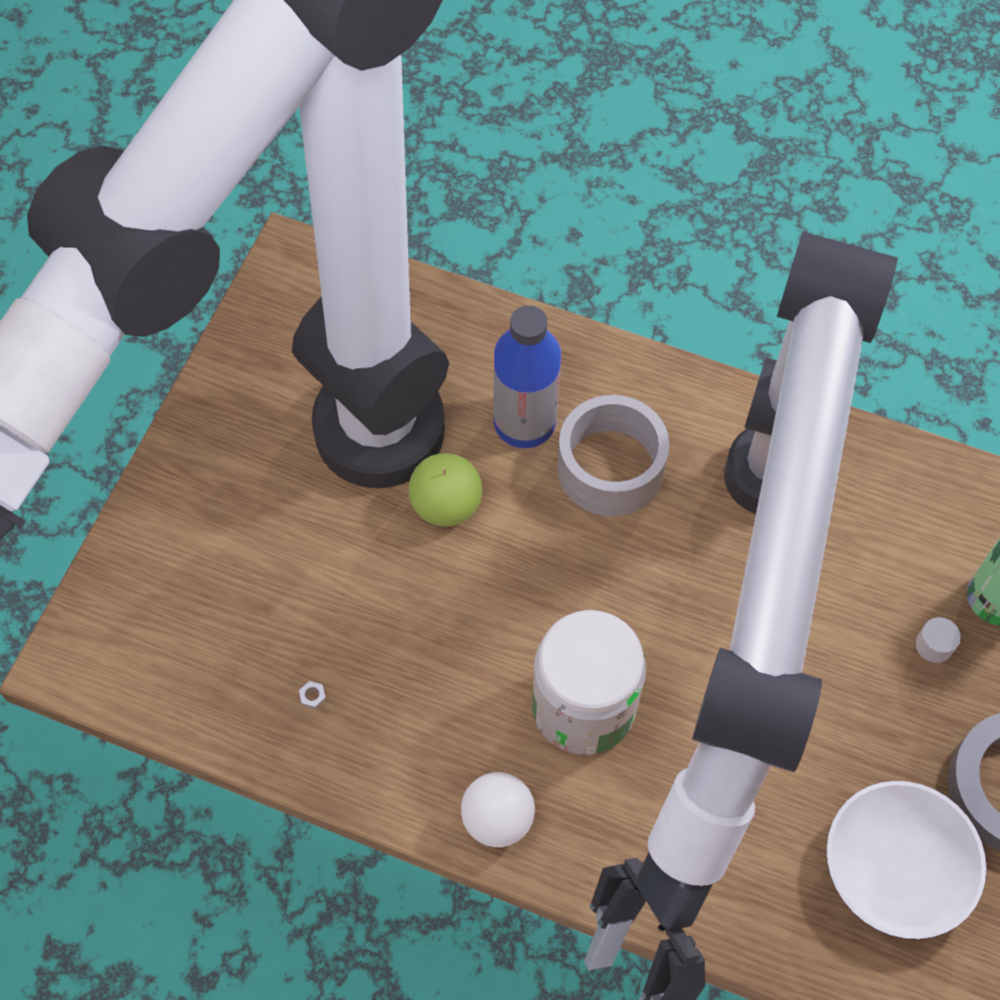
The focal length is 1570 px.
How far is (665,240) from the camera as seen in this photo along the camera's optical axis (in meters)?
2.63

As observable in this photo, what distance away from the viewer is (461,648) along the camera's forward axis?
1.30 meters

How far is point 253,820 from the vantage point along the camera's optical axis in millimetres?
2186

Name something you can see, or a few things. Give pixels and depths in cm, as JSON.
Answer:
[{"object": "bowl", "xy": [906, 859], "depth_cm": 122.4}, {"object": "ball", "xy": [497, 809], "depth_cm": 118.7}]

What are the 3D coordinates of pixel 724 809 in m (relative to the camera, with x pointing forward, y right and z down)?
(0.975, 0.139, 0.192)

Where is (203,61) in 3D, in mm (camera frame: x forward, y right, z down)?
(943, -178, -263)

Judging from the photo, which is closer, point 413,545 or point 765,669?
point 765,669

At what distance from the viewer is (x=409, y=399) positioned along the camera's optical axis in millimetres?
1275

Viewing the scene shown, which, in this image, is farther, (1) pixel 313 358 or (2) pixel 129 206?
(1) pixel 313 358

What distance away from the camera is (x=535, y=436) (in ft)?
4.50

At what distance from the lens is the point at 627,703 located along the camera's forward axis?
3.890 feet

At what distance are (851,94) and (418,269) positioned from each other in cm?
155.9

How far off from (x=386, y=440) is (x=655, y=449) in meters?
0.23

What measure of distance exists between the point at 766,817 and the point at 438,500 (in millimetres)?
369

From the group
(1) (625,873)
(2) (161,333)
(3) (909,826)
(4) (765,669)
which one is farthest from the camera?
(2) (161,333)

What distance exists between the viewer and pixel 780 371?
3.843ft

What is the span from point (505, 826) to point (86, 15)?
2142mm

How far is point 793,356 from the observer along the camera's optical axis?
1.02 meters
